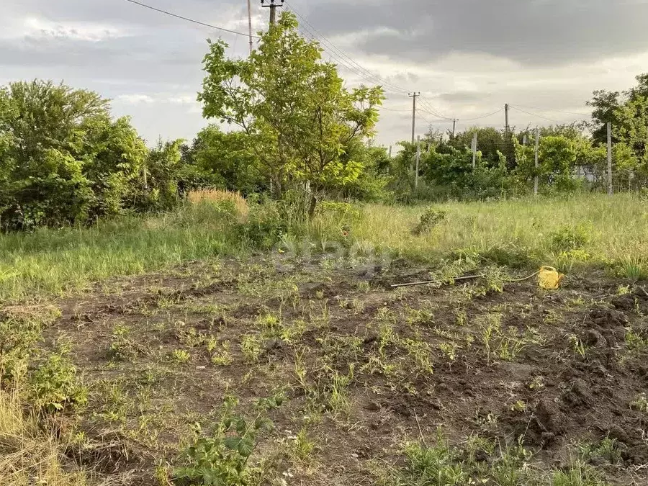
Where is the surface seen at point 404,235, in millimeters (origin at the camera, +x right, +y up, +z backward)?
(1274, 124, -7605)

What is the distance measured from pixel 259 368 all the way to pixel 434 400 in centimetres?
122

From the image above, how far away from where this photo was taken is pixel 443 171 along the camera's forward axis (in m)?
18.9

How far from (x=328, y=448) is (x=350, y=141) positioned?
23.4 feet

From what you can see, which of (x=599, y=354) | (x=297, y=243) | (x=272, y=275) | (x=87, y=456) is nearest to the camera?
(x=87, y=456)

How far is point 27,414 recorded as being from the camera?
2.70 m

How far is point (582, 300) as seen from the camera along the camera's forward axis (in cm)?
449

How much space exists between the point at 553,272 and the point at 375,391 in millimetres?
3024

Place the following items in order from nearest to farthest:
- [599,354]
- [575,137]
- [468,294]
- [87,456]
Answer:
[87,456], [599,354], [468,294], [575,137]

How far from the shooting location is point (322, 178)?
856 cm

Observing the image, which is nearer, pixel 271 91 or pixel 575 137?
pixel 271 91

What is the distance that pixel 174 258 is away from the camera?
6.70 m

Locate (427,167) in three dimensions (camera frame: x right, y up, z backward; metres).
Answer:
(4.25, 3.10, -19.80)

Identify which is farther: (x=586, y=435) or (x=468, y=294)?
(x=468, y=294)

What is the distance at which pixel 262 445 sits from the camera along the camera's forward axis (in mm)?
2467

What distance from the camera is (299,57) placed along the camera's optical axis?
8.00 m

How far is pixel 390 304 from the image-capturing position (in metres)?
4.65

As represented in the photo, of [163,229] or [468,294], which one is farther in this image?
[163,229]

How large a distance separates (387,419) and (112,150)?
930cm

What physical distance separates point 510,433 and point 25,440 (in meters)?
2.50

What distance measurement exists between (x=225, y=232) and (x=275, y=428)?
5.86 meters

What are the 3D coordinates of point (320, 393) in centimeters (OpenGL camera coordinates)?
(-2, -95, -300)

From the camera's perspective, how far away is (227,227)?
27.6 feet
